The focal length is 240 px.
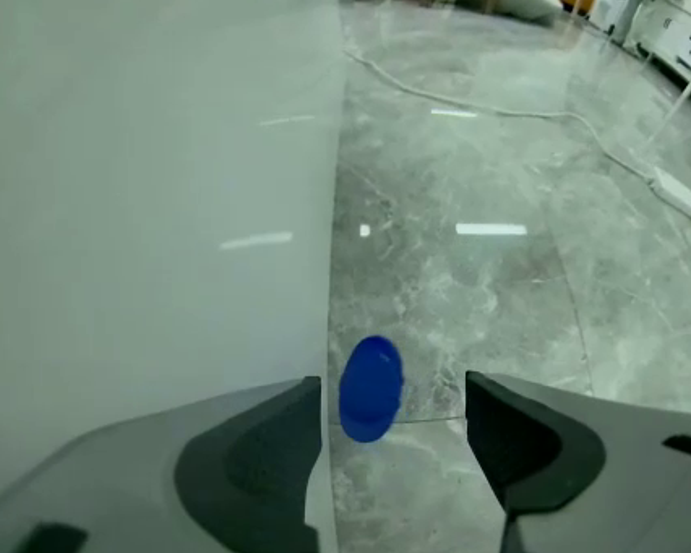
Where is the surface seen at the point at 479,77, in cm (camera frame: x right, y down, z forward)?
(36.5, -57.7, 50.9)

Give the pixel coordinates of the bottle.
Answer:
[369,388]

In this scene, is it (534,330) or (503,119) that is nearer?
(534,330)

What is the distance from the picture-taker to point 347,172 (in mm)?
402

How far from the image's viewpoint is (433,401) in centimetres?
25.8

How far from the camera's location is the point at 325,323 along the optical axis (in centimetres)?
30.4

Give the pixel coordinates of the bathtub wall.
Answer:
(106, 164)

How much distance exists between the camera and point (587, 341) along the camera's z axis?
24.0cm

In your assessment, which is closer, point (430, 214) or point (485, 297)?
point (485, 297)

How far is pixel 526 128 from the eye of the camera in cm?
40.4

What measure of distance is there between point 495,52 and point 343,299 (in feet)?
3.438

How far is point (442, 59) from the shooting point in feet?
1.866

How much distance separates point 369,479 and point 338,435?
61 mm

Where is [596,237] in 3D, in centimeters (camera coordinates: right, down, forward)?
(42.7, -6.1, 29.0)

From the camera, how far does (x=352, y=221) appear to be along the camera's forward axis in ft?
1.189

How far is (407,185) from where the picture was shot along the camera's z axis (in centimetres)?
37.5

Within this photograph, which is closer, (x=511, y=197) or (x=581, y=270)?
(x=581, y=270)

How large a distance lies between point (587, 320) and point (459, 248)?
0.731 ft

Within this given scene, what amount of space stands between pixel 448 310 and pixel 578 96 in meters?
0.895
